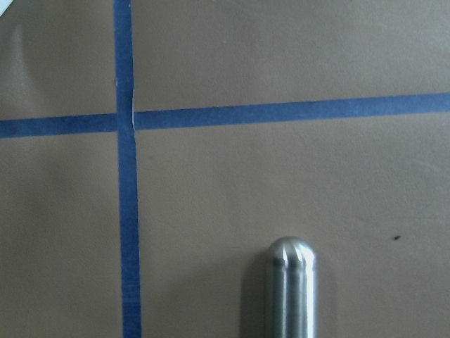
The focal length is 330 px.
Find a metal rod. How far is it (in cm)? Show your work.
Position in the image: (291, 290)
Edges: (266, 287), (316, 287)
Span in pixels = 316 - 266 = 50 px
Actual span ≈ 2.3 cm
Distance = focal length * actual span / span in pixels = 330 * 2.3 / 50 = 15.2 cm
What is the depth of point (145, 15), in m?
0.176
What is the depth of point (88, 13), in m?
0.178
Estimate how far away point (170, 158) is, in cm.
17.1
